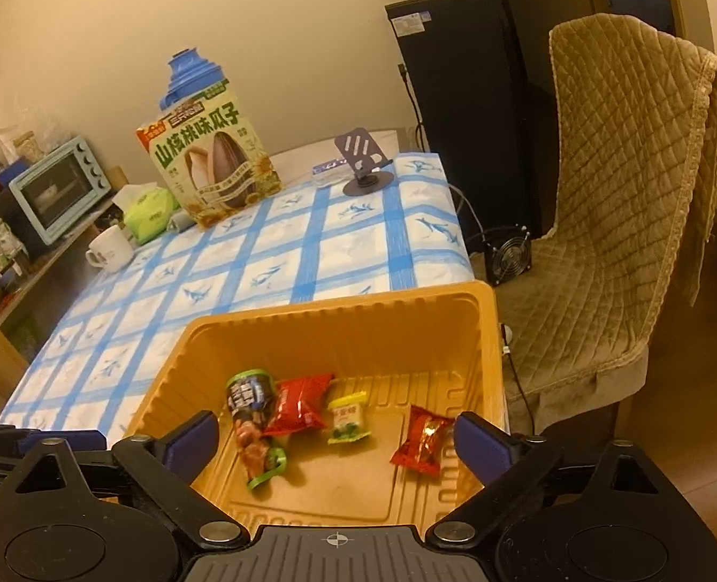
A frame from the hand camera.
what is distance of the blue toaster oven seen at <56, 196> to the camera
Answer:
119.9 cm
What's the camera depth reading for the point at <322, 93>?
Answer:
124.0 cm
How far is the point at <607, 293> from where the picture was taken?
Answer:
71.2 cm
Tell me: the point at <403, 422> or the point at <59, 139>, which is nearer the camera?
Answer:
The point at <403, 422>
